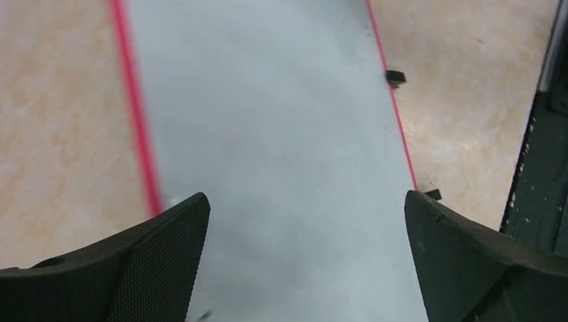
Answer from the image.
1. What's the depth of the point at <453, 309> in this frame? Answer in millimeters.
about 96 mm
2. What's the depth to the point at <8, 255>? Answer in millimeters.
about 412 mm
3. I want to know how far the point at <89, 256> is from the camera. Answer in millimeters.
about 83 mm
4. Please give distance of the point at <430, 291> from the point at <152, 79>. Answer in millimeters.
about 171 mm
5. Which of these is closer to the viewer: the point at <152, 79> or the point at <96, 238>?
the point at <152, 79>
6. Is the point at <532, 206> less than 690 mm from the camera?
yes
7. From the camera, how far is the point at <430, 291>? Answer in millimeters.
about 114 mm
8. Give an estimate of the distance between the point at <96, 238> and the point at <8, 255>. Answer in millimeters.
about 102 mm
